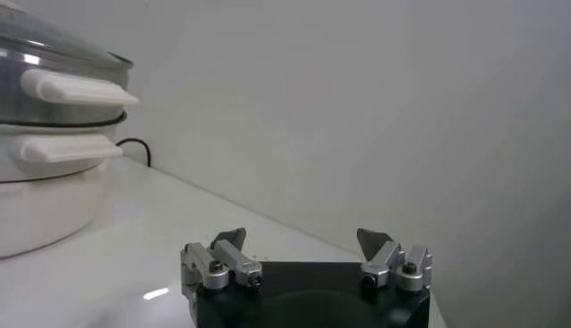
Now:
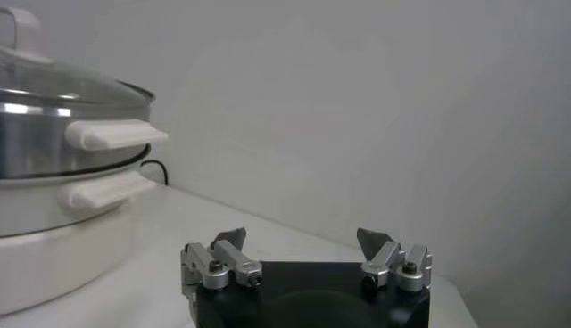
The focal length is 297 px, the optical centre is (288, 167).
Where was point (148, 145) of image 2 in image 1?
[124, 113]
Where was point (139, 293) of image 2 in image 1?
[95, 263]
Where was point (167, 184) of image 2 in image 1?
[149, 166]
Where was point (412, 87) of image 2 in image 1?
[403, 83]
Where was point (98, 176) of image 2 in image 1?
[58, 132]
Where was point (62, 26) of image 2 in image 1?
out of view
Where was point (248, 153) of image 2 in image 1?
[233, 140]
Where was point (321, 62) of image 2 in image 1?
[313, 52]
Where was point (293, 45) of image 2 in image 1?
[287, 33]
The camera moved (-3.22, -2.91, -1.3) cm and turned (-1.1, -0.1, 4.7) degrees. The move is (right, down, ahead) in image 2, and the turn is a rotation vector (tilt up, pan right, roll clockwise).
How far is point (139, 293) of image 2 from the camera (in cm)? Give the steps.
In image 1: (95, 263)
Lens distortion: small
Corrected for the turn = (95, 263) rotated by (1.1, 0.1, -4.7) degrees = (105, 272)
Parallax in x = 105 - 139 = -34 px
Pixels from centre = 105 - 288 = -183 px
Depth = (focal length × move right - pixels from centre × move ahead) / parallax = (297 × (-3.22) - (-183) × (-1.3)) / (-34) = (-956.34 - 237.9) / (-34) = -1194.24 / (-34) = 35.1 cm
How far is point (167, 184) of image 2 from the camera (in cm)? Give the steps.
In image 1: (149, 166)
Lens distortion: small
Corrected for the turn = (149, 166) rotated by (1.1, 0.1, -4.7) degrees = (150, 172)
Parallax in x = 150 - 167 = -17 px
Pixels from centre = 150 - 288 = -138 px
Depth = (focal length × move right - pixels from centre × move ahead) / parallax = (297 × (-3.22) - (-138) × (-1.3)) / (-17) = (-956.34 - 179.4) / (-17) = -1135.74 / (-17) = 66.8 cm
